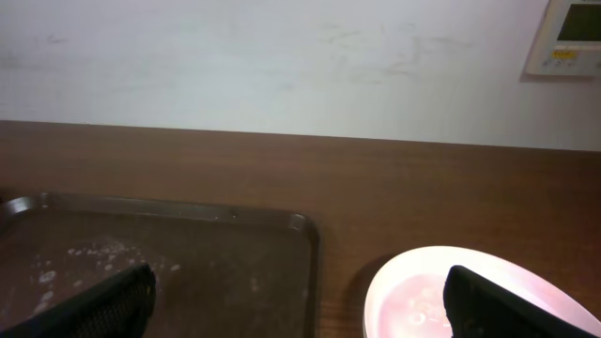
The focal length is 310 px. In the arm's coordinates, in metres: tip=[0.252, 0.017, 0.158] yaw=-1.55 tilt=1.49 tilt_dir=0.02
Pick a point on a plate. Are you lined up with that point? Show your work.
Plate: at (413, 296)
Where the gripper would land if lowered vertically: below the image
Error right in the image ≈ 0.107 m
Error up in the image ≈ 0.123 m
Image right, in the arm's axes = (cos(yaw), sin(yaw)) = (cos(-1.55), sin(-1.55)) = (0.021, -1.000)
Image up, in the arm's axes = (-sin(yaw), cos(yaw)) = (1.000, 0.021)
Move = error right * image right + error up * image up = 0.107 * (0.021, -1.000) + 0.123 * (1.000, 0.021) = (0.125, -0.104) m
New position = tip + move = (0.252, 0.017) + (0.125, -0.104) = (0.377, -0.087) m
Length of the move = sqrt(0.125^2 + (-0.104)^2) = 0.163 m
Lined up (within 0.02 m)? 0.163 >= 0.02, so no
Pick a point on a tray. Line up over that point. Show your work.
Tray: at (160, 245)
Where the gripper would land if lowered vertically: below the image
Error right in the image ≈ -0.156 m
Error up in the image ≈ 0.190 m
Image right, in the arm's axes = (cos(yaw), sin(yaw)) = (cos(-1.55), sin(-1.55)) = (0.021, -1.000)
Image up, in the arm's axes = (-sin(yaw), cos(yaw)) = (1.000, 0.021)
Move = error right * image right + error up * image up = -0.156 * (0.021, -1.000) + 0.190 * (1.000, 0.021) = (0.187, 0.160) m
New position = tip + move = (0.252, 0.017) + (0.187, 0.160) = (0.439, 0.177) m
Length of the move = sqrt(0.187^2 + 0.160^2) = 0.246 m
Lined up before moving (within 0.02 m)? 0.246 >= 0.02, so no
